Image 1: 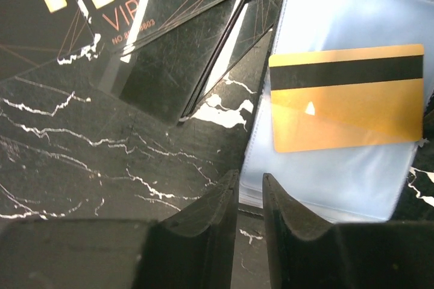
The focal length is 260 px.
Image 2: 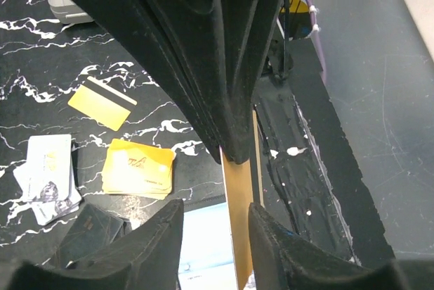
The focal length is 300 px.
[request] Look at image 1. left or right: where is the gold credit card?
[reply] right
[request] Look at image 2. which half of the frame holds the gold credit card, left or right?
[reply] left
